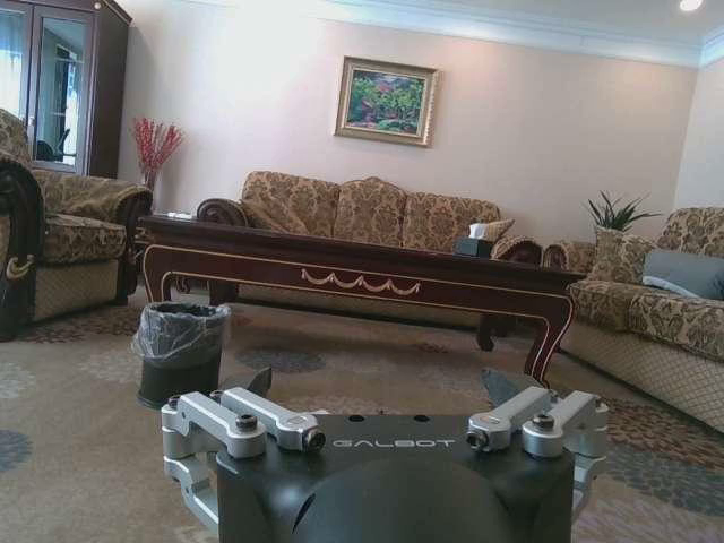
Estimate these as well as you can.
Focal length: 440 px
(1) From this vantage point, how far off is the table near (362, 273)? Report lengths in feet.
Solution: 5.4
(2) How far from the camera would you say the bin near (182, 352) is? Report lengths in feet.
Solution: 3.8
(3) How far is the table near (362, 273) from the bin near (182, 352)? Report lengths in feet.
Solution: 2.4
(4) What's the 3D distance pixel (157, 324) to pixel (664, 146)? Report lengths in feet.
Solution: 13.7
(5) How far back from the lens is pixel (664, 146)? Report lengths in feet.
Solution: 12.1
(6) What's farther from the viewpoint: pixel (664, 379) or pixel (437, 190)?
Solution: pixel (437, 190)
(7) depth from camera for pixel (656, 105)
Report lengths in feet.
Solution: 12.0
